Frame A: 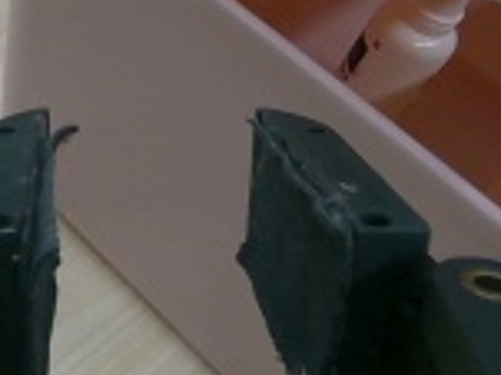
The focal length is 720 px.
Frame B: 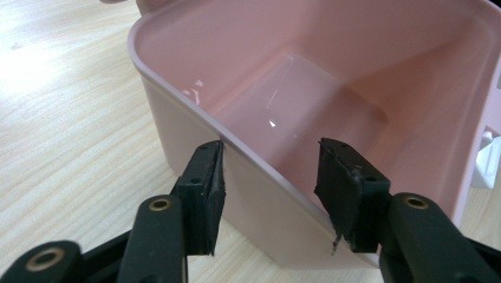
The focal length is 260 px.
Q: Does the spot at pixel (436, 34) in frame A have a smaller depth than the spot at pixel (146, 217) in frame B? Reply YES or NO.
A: NO.
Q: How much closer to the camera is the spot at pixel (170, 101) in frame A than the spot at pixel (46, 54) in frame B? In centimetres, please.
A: 9.2 cm.
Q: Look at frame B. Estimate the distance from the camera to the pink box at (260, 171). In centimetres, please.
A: 9.6 cm.
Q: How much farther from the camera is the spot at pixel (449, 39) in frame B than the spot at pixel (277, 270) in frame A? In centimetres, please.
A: 11.3 cm.
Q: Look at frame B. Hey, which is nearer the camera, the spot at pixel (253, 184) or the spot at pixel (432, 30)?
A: The spot at pixel (253, 184).
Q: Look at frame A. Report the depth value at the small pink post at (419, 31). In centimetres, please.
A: 26.7 cm.
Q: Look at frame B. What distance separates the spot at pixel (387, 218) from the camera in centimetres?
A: 6.7 cm.
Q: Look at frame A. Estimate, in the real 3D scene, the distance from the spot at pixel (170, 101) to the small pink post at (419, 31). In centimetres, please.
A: 13.2 cm.
